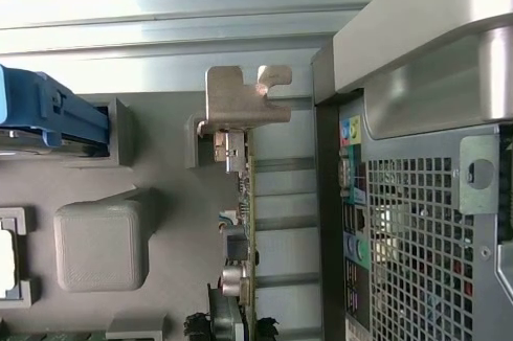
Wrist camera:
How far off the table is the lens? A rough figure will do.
27 cm
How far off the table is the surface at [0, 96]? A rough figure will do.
16 cm
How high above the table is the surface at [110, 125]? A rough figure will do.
4 cm
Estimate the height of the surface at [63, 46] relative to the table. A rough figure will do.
0 cm
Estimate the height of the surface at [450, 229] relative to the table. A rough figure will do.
12 cm
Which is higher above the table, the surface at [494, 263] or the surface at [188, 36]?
the surface at [494, 263]
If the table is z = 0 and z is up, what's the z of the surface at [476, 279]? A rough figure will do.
14 cm
